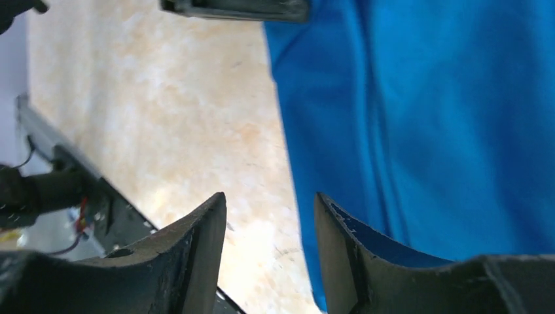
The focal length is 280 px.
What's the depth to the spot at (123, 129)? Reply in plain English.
Along the camera's viewing axis, the spot at (123, 129) is 14.8 inches out.
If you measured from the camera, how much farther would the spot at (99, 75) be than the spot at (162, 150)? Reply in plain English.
The depth gap between the spot at (162, 150) and the farther spot at (99, 75) is 2.3 inches.
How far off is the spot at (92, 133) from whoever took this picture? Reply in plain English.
The spot at (92, 133) appears at a camera distance of 16.9 inches.
